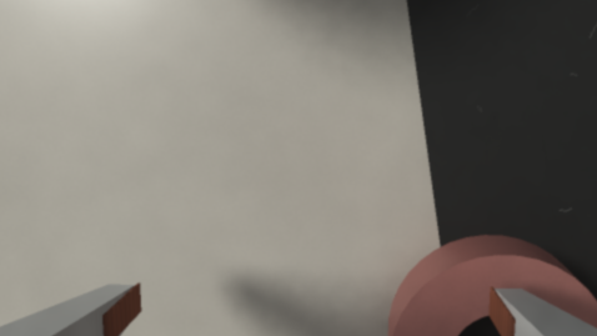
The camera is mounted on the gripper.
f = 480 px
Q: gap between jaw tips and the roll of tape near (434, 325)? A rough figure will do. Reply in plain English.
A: I estimate 4 centimeters.
